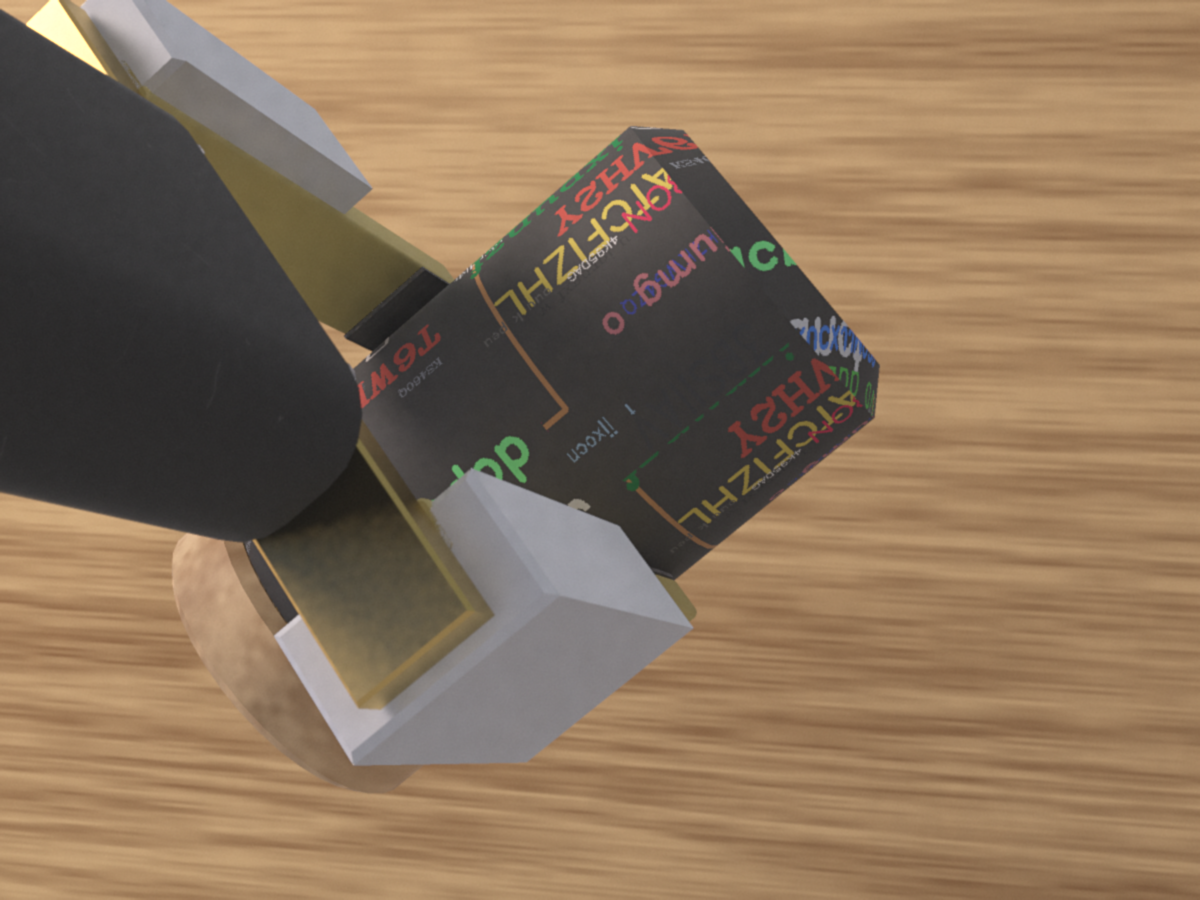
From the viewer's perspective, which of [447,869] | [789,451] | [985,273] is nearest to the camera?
[789,451]

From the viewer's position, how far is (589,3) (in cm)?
59.2

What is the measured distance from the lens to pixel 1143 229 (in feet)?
1.886

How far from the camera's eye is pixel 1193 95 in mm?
563

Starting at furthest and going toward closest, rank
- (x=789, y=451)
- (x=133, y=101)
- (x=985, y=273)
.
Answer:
(x=985, y=273), (x=789, y=451), (x=133, y=101)

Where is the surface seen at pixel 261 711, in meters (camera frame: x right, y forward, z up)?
(-0.052, 0.250, -0.040)

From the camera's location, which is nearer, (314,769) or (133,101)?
(133,101)

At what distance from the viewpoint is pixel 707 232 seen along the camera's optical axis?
23.3cm

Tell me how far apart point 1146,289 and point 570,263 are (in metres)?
0.394

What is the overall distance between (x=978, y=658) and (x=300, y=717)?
41.6 centimetres

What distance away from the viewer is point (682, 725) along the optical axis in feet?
2.117

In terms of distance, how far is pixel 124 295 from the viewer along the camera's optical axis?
0.132m

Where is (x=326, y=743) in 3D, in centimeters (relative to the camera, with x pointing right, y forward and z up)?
(-4.3, 25.3, -4.6)

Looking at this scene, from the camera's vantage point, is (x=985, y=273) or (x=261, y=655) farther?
(x=985, y=273)

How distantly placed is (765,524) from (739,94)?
0.532 feet

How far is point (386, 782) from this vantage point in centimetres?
26.6

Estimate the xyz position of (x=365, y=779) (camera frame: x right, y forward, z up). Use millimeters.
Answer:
(-38, 261, -53)

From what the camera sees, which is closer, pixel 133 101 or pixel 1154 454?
pixel 133 101

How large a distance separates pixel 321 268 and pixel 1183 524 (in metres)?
0.436

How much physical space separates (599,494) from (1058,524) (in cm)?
40.1

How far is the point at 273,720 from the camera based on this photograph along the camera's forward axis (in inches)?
9.86

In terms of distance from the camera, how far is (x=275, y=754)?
0.680 metres
